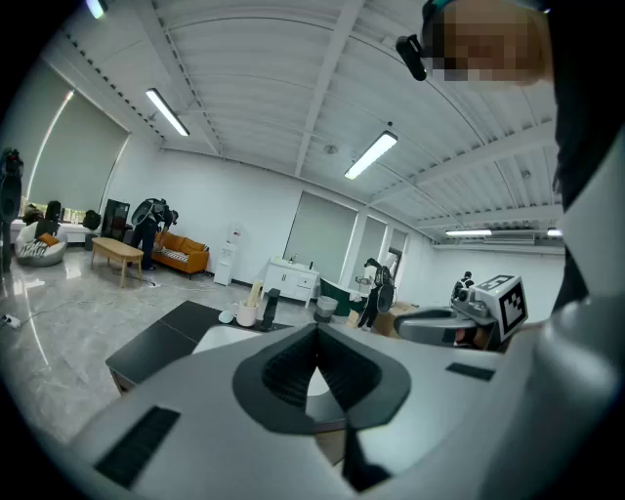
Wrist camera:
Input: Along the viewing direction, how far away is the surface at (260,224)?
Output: It's roughly 317.9cm from the lens.
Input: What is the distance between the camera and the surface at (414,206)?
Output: Its depth is about 311.7cm.
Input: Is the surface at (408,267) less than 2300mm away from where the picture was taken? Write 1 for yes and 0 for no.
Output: 0
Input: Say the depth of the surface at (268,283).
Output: I'd estimate 272.6cm.
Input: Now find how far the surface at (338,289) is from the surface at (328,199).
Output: It comes to 217.3cm.
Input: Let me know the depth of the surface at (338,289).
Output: It's 289.7cm away.
